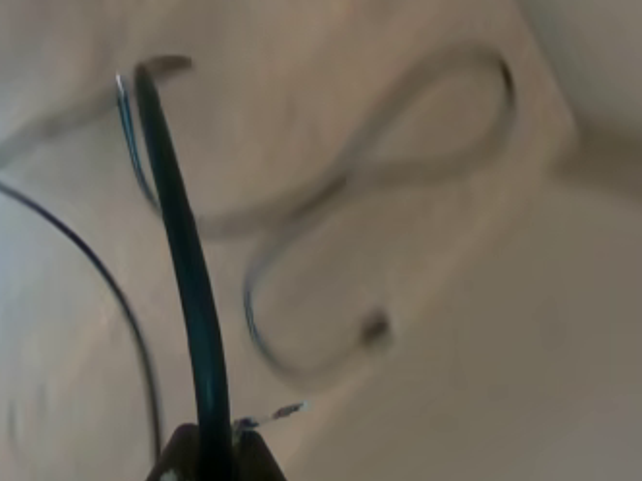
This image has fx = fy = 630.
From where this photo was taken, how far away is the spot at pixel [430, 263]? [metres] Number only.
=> 0.602
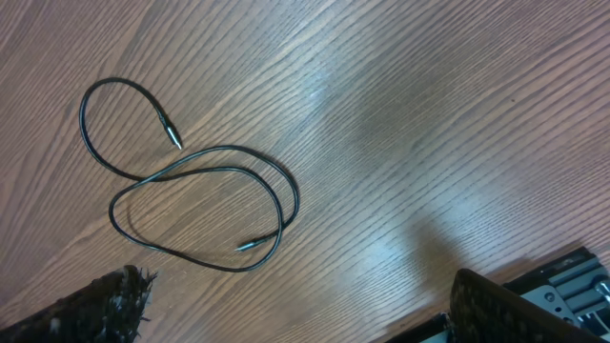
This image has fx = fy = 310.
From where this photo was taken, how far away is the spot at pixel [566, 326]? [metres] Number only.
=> 0.062
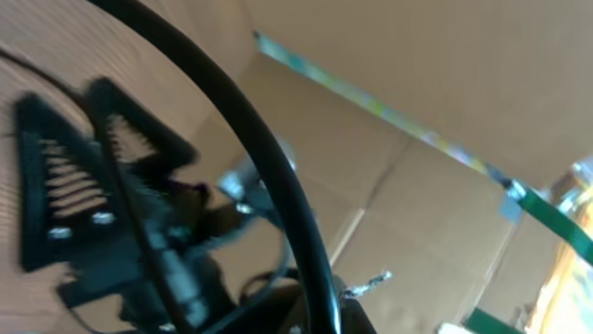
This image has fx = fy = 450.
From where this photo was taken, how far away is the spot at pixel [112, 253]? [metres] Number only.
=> 0.226
